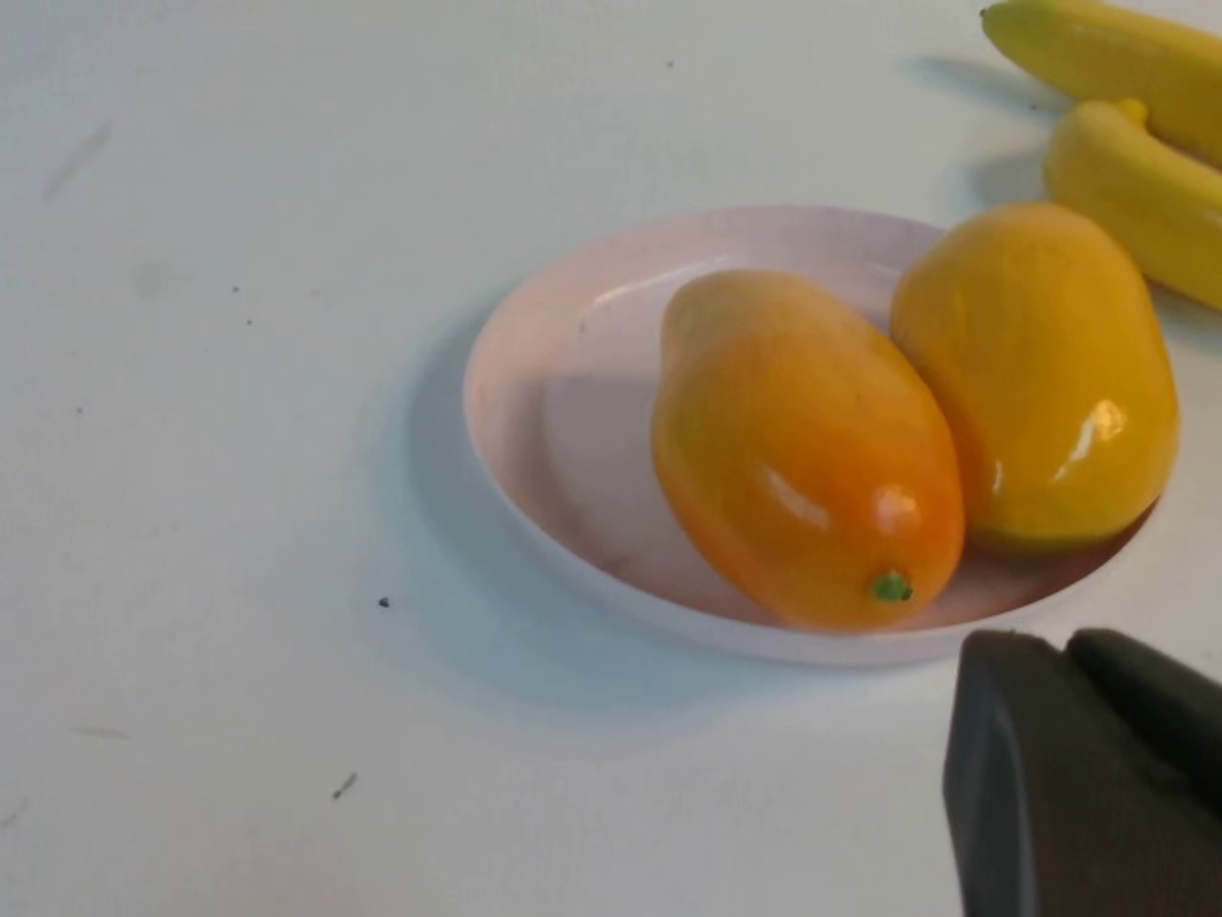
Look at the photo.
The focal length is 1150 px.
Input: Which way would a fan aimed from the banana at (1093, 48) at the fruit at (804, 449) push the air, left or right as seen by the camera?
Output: Left
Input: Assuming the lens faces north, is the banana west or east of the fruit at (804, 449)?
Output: East
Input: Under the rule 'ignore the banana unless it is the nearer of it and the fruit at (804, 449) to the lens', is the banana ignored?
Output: Yes
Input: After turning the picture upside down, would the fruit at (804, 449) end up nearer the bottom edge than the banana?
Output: No
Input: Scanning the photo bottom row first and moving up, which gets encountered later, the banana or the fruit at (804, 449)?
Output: The banana
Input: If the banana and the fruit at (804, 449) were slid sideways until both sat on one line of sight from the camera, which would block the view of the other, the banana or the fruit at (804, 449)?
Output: The fruit
